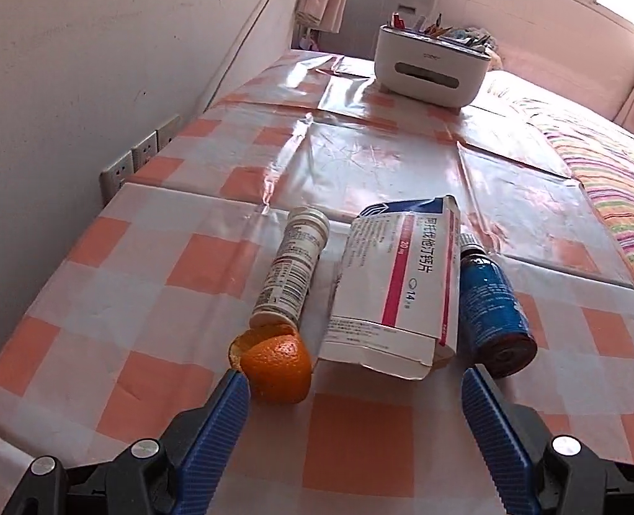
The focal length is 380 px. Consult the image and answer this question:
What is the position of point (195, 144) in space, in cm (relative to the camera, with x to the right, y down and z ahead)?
(-13.6, -12.5, 39.7)

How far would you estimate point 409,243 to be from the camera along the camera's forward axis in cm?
23.7

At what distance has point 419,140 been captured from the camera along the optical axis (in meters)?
0.488

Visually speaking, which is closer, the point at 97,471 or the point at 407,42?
the point at 97,471

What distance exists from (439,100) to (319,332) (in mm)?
535

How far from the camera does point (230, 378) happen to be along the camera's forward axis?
0.108m

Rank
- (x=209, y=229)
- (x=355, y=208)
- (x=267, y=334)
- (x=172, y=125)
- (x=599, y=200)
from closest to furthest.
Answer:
(x=267, y=334) → (x=209, y=229) → (x=355, y=208) → (x=599, y=200) → (x=172, y=125)

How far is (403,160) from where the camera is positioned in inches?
16.94

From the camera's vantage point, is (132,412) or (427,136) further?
(427,136)

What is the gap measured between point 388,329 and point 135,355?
0.146 meters

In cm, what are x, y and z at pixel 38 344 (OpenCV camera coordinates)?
(-18.0, 5.2, 19.2)

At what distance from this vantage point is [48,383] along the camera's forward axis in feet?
0.573

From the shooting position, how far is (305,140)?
434mm

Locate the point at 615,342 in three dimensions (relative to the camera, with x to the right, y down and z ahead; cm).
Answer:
(25.9, 7.3, 25.2)

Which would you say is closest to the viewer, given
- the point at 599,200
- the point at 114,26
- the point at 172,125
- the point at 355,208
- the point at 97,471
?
the point at 97,471

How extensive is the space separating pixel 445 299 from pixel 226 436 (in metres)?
0.151

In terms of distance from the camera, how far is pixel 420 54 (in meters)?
0.559

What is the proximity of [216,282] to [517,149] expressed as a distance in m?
0.521

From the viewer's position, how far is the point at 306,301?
9.95 inches

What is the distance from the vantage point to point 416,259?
0.738 feet

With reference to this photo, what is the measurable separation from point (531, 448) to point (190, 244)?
26.1cm

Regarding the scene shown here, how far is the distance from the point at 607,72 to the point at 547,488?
299.7cm
